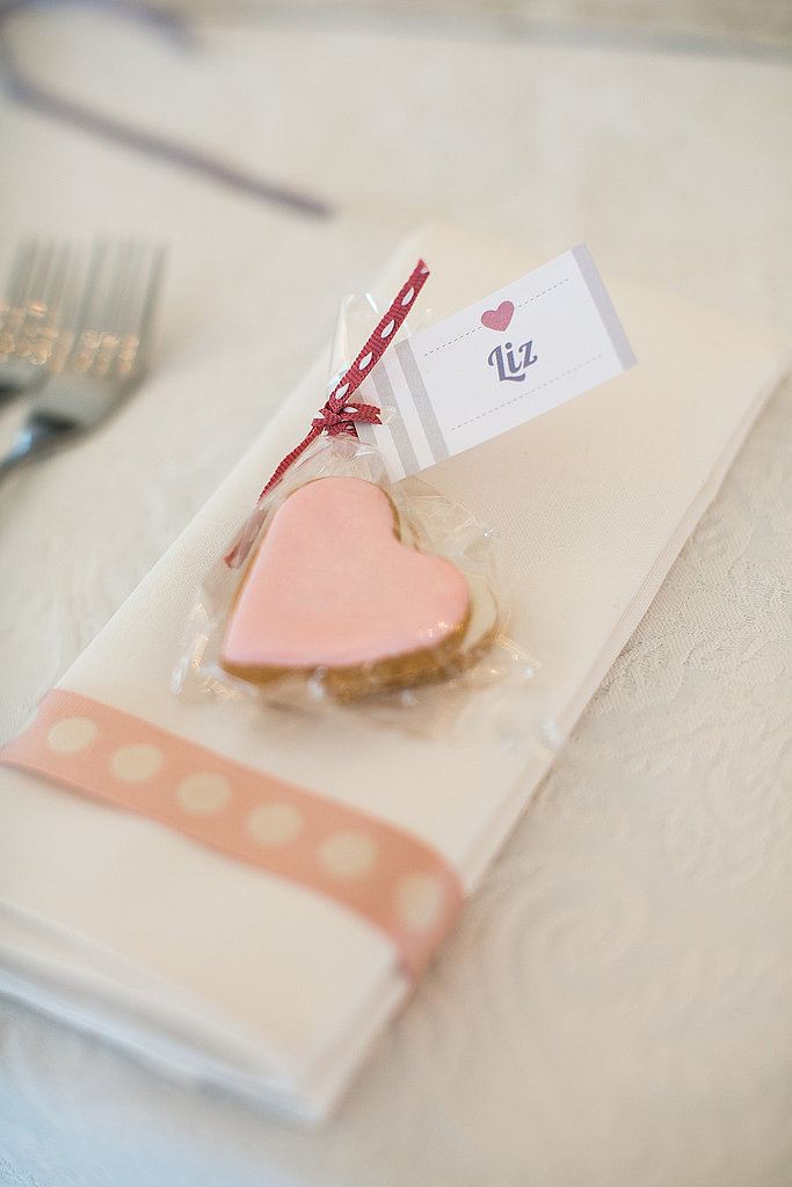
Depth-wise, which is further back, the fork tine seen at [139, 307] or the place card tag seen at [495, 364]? the fork tine
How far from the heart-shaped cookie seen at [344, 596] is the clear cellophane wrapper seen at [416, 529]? 3.4cm
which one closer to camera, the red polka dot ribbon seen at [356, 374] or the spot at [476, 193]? the red polka dot ribbon seen at [356, 374]
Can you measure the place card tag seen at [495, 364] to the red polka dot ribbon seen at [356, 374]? 3.4cm
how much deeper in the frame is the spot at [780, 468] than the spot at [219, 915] 10.4cm
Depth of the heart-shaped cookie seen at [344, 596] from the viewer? 31.4cm
